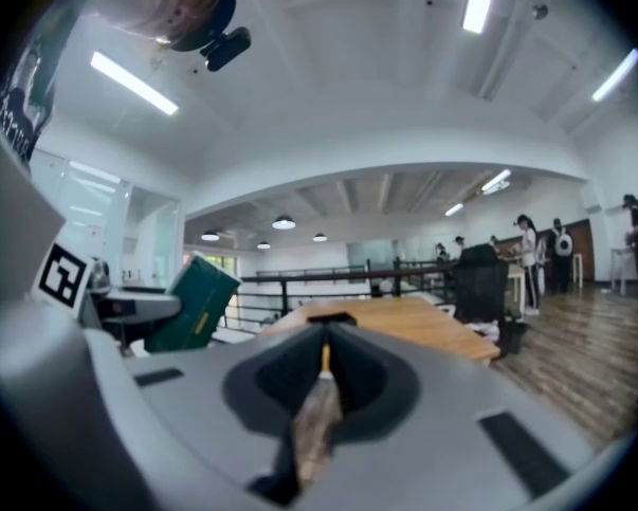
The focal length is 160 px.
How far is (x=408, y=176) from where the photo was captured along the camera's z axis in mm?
4024

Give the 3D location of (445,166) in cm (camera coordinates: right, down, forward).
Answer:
(149.1, -103.9, 140.3)

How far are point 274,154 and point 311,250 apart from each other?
5.205 meters

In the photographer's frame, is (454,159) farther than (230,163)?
No

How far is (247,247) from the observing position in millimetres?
6338

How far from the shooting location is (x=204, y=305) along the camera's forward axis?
7.88 inches

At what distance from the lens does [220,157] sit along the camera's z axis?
7.826 feet

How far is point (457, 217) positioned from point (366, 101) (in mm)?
6343

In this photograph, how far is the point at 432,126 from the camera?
4.547 feet

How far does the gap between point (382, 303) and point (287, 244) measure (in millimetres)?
6606

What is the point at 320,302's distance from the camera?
139.4cm

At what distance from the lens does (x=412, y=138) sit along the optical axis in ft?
4.795

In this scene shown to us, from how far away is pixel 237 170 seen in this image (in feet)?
7.198

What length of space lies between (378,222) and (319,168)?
5217mm

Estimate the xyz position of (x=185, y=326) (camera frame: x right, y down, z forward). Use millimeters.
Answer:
(-184, 99, 177)

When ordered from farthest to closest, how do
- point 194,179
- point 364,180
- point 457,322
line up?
point 364,180
point 194,179
point 457,322

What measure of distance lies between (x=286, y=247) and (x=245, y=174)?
5.400m

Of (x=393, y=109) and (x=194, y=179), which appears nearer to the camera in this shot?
(x=393, y=109)

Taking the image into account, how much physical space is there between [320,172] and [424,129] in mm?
1464

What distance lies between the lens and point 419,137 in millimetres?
1433

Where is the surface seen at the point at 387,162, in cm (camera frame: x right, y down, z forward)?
(76.3, -103.8, 152.8)

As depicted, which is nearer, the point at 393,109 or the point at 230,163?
the point at 393,109

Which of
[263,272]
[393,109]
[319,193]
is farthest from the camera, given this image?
[263,272]
